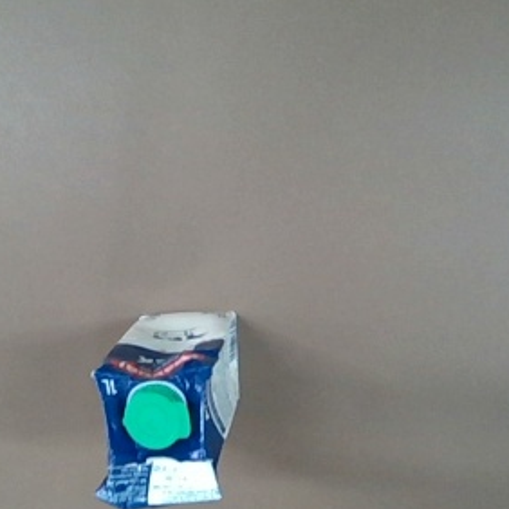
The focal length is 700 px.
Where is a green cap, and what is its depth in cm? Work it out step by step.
Position in the image: (156, 419)
Endpoints: (157, 381), (157, 448)
Size in pixels = 448 - 381 = 67 px
Real size ≈ 3.4 cm
Distance = focal length × real size / size in pixels = 700 × 3.4 / 67 = 35.5 cm
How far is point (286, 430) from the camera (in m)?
0.55
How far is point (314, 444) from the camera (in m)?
0.55
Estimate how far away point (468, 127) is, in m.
0.50
